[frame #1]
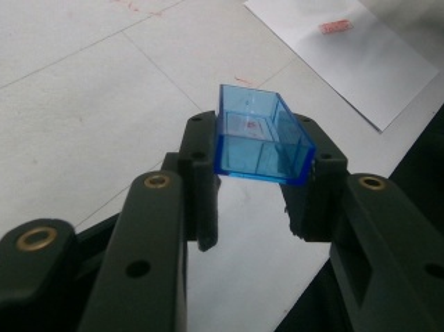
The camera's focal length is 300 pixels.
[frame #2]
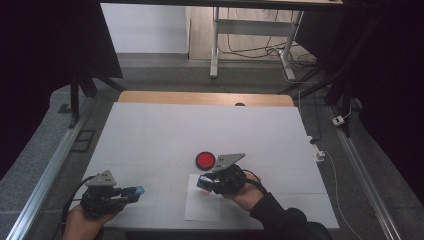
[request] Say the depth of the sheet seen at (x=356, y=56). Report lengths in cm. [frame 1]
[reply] Roughly 24.7 cm
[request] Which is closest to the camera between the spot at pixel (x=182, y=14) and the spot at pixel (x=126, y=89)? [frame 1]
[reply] The spot at pixel (x=126, y=89)
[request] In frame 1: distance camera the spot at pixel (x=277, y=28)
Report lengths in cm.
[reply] Roughly 24.0 cm
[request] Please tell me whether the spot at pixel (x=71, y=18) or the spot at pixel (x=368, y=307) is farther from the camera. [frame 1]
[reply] The spot at pixel (x=71, y=18)
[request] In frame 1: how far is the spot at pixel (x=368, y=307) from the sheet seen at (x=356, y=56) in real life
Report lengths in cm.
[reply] Roughly 23.6 cm
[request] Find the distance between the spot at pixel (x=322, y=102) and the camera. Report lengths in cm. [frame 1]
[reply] Roughly 22.0 cm
